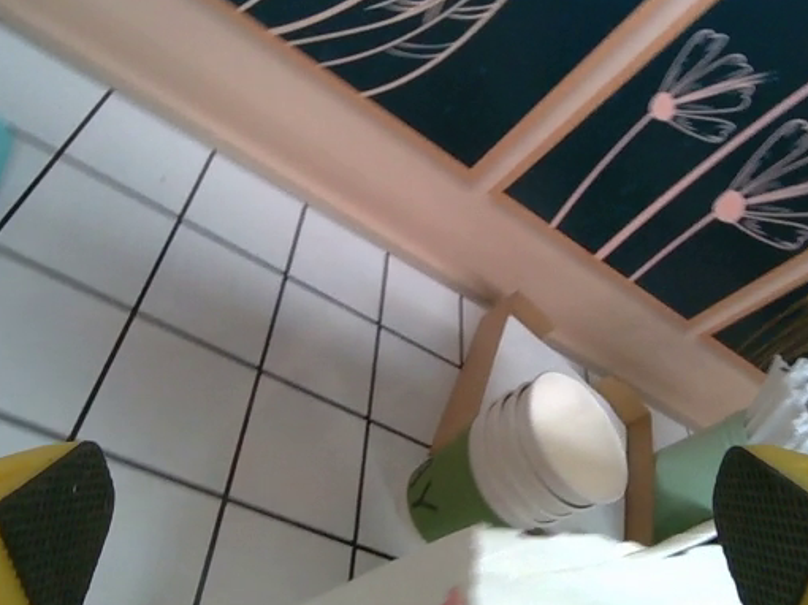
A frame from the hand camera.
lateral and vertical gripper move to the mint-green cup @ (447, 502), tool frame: right by 0.027 m; down by 0.280 m
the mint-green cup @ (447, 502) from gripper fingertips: 0.370 m
